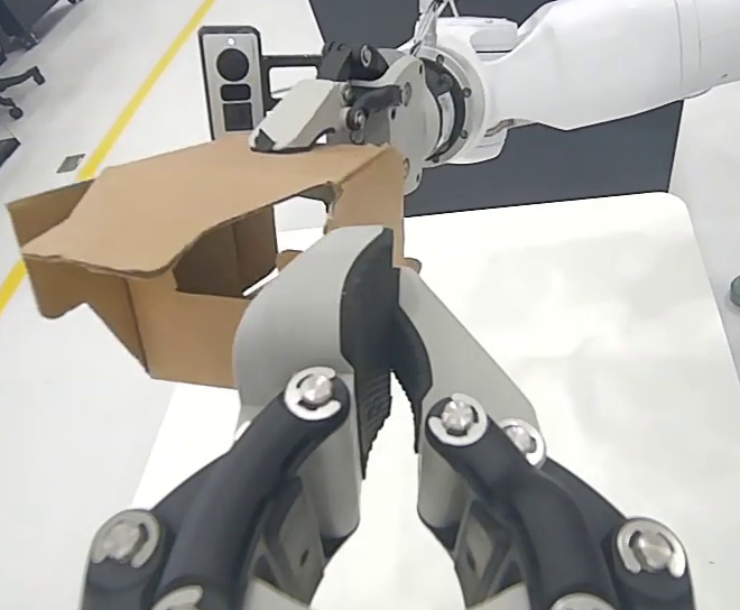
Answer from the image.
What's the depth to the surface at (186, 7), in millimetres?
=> 3233
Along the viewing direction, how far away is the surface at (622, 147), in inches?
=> 48
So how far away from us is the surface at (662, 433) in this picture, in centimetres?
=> 46
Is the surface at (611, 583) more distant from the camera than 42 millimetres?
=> yes
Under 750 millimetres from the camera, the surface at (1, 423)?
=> no
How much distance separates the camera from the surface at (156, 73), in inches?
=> 109
